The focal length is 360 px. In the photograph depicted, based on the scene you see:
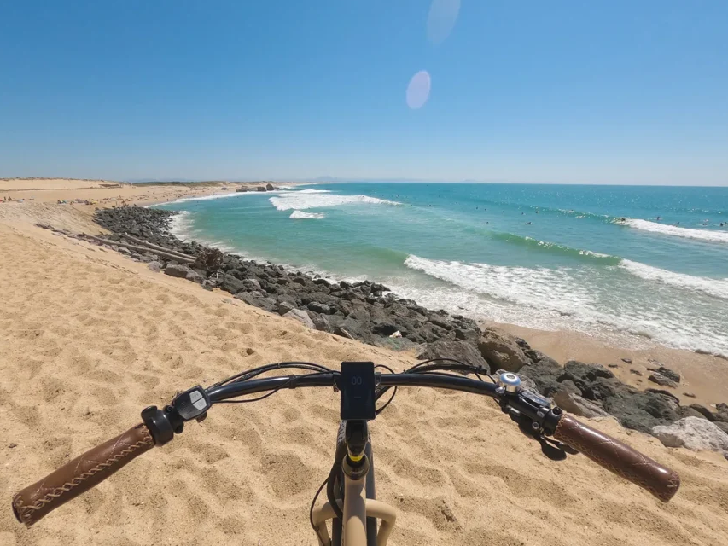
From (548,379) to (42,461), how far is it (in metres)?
7.00

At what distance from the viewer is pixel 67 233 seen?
1499 centimetres

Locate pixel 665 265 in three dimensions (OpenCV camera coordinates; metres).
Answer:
(14.75, -0.28, 18.56)

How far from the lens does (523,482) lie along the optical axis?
316 cm

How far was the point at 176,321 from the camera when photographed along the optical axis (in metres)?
5.50

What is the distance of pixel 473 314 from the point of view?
11076mm

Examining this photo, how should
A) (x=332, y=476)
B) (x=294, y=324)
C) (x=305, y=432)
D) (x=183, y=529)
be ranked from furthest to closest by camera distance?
(x=294, y=324)
(x=305, y=432)
(x=183, y=529)
(x=332, y=476)

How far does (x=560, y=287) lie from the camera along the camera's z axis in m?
13.8

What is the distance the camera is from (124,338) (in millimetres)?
4752

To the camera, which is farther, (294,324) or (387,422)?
(294,324)

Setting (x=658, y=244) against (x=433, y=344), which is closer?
(x=433, y=344)

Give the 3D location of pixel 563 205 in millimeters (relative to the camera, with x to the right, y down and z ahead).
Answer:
(37375, -12508, 70488)

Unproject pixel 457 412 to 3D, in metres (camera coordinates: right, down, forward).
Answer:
(1.05, 1.60, 4.08)

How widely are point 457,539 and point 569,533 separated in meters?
0.86

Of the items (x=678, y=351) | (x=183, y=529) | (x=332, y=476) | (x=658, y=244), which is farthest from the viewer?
(x=658, y=244)

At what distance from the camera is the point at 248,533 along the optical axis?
244 centimetres

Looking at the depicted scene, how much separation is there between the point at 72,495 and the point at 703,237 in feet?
128

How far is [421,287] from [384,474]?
10.9 metres

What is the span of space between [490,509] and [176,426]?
105 inches

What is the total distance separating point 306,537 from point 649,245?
30311 mm

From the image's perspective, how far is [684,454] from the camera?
3.76 metres

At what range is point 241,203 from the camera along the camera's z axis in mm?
54789

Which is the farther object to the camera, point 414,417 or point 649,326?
point 649,326
